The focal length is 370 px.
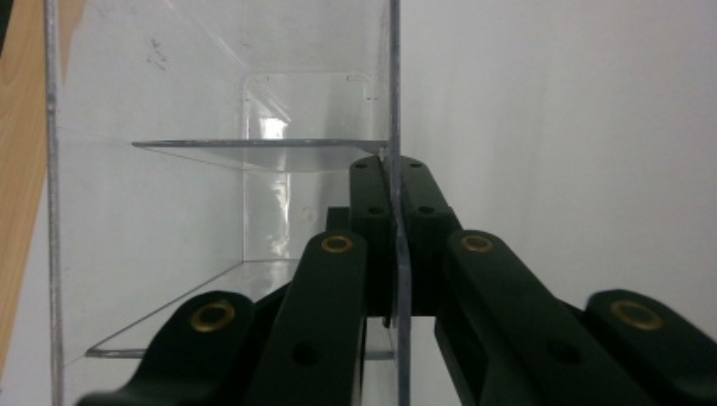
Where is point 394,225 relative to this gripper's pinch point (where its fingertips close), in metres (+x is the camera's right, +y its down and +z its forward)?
(-0.001, 0.003, -0.026)

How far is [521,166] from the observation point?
185mm

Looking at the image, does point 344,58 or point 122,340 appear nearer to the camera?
point 122,340

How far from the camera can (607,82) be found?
0.178 m

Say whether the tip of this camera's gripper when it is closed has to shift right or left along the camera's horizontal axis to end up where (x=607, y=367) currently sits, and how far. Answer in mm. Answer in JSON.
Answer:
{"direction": "right", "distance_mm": 23}

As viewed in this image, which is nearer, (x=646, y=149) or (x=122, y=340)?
(x=122, y=340)

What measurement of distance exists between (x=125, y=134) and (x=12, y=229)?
9.67 inches

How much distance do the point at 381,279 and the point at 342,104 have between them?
147mm

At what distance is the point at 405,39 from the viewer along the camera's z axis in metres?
0.204

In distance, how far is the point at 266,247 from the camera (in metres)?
0.222

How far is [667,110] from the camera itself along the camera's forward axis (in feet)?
0.562

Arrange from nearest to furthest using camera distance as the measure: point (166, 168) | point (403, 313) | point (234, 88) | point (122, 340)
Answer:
point (403, 313), point (122, 340), point (166, 168), point (234, 88)

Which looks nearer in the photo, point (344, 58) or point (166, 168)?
point (166, 168)

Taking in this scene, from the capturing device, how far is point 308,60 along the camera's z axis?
0.678 feet

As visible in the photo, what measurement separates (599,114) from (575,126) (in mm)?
12

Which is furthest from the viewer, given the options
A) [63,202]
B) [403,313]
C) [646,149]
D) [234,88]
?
[234,88]

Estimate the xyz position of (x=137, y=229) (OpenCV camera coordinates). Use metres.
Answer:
(-0.081, 0.009, 0.134)

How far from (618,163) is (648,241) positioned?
0.127ft

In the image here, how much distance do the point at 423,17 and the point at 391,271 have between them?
0.170 m

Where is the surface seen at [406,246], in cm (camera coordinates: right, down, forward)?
(1.1, 1.0, 8.2)

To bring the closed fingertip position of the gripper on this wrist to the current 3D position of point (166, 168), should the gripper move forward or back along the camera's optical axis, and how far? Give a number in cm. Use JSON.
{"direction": "forward", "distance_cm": 3.9}

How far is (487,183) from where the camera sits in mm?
188

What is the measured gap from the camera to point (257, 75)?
21.8 centimetres

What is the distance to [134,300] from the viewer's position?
0.131m

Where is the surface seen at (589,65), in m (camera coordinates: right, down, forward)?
(0.114, -0.069, 0.181)

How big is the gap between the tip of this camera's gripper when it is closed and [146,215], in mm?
95

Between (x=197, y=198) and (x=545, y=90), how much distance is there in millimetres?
180
